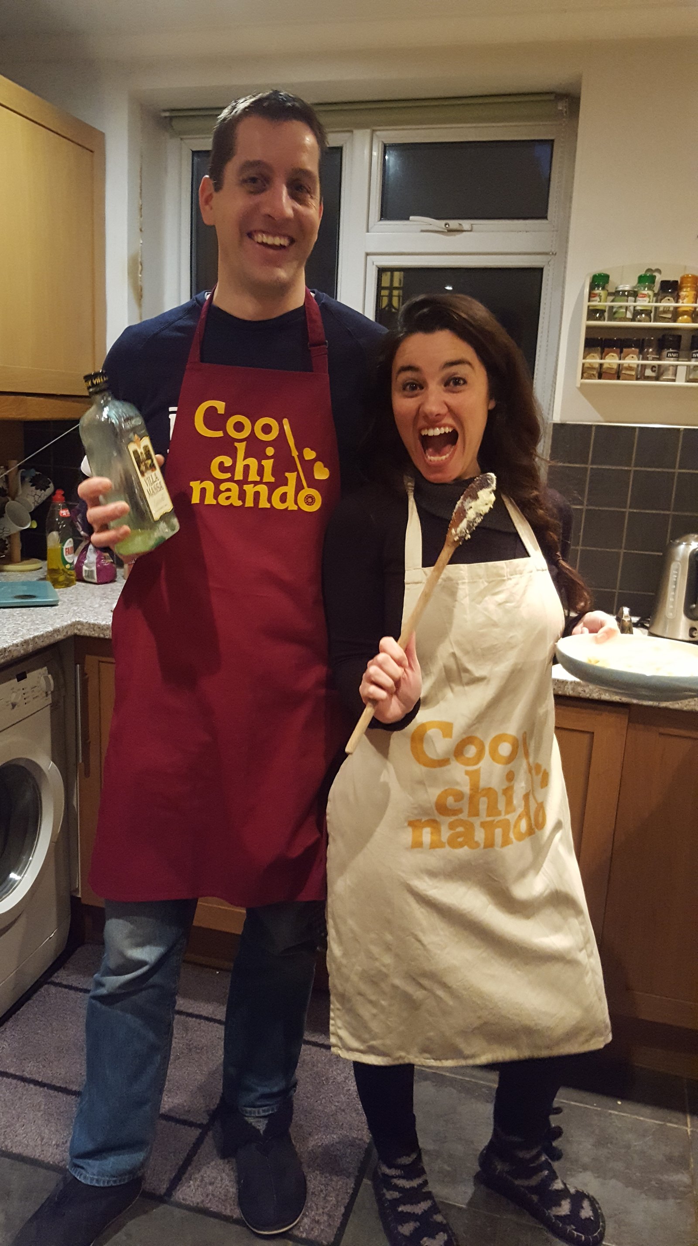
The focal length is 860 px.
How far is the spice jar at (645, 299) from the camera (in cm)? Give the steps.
Edges: (647, 270), (642, 322)
True size ≈ 12.0 cm
Size in the image = √((647 − 642)² + (322 − 270)²) = 52 px
Depth = focal length × true size / size in the image = 860 × 12.0 / 52 = 198.5 cm
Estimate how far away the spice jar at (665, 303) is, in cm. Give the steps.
Edges: (668, 279), (664, 322)
True size ≈ 9.9 cm
Size in the image = √((668 − 664)² + (322 − 279)²) = 43 px
Depth = focal length × true size / size in the image = 860 × 9.9 / 43 = 198.0 cm
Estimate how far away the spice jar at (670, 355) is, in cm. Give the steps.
Edges: (670, 334), (666, 381)
True size ≈ 11.0 cm
Size in the image = √((670 − 666)² + (381 − 334)²) = 47 px
Depth = focal length × true size / size in the image = 860 × 11.0 / 47 = 201.3 cm
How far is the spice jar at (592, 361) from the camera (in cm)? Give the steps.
Edges: (594, 338), (589, 380)
True size ≈ 9.9 cm
Size in the image = √((594 − 589)² + (380 − 338)²) = 42 px
Depth = focal length × true size / size in the image = 860 × 9.9 / 42 = 202.7 cm
